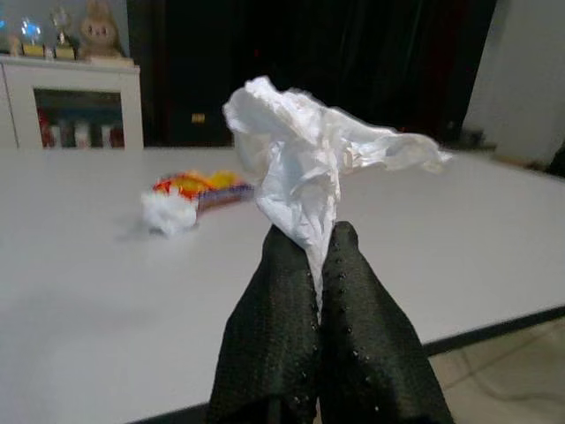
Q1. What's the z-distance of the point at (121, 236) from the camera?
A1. 15.5 in

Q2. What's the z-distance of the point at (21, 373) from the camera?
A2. 8.5 in

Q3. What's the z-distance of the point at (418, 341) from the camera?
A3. 2.4 in

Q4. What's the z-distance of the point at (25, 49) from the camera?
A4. 45.0 in

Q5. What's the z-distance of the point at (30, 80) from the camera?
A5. 39.8 in

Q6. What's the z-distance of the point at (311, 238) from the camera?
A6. 3.1 in

